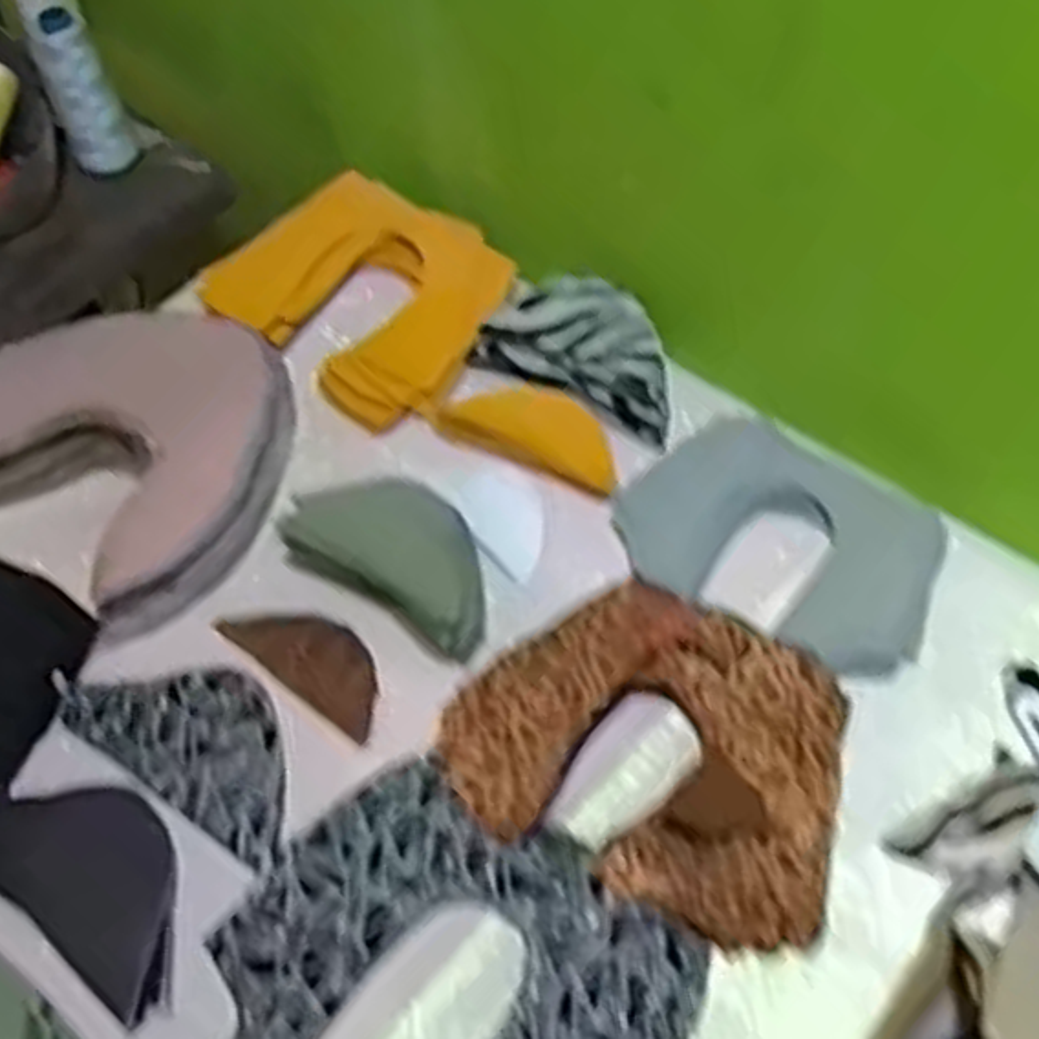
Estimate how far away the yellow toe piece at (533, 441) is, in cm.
69.4
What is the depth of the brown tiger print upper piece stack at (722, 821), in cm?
57.5
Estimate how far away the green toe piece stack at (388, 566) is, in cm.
63.4
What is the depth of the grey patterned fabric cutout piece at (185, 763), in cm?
61.5
